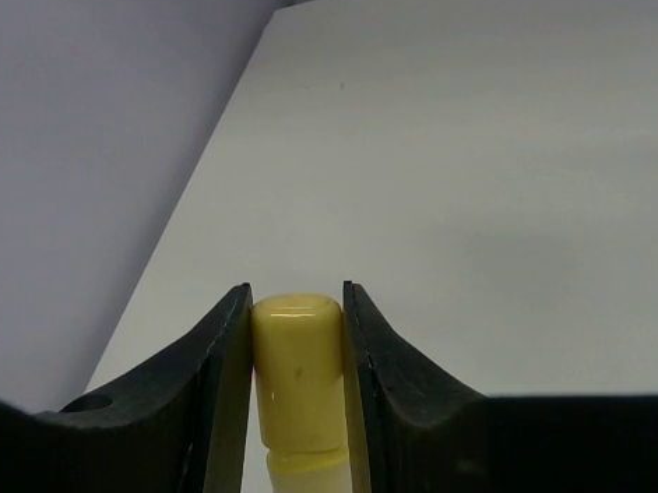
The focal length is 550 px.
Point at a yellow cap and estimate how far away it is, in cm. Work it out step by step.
Position in the image: (298, 365)
Edges: (295, 295), (301, 451)
Size in pixels = √((301 − 295)² + (451 − 295)²) = 156 px
Real size ≈ 4.0 cm
Distance = focal length × real size ÷ size in pixels = 550 × 4.0 ÷ 156 = 14.1 cm
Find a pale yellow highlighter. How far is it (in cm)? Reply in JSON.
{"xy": [298, 328], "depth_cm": 13.6}
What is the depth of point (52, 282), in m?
0.569
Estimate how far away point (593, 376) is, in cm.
28.2
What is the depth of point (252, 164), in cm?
57.2
